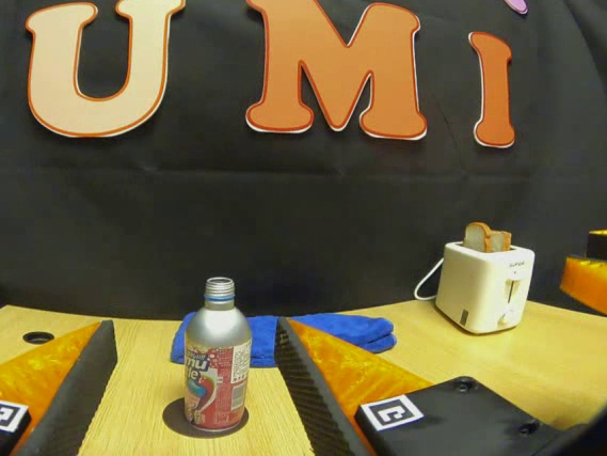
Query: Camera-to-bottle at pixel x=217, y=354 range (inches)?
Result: approximately 10.0 in
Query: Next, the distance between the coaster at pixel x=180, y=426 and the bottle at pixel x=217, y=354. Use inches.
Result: approximately 5.0 in
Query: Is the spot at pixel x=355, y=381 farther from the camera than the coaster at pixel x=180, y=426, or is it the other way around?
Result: the coaster at pixel x=180, y=426
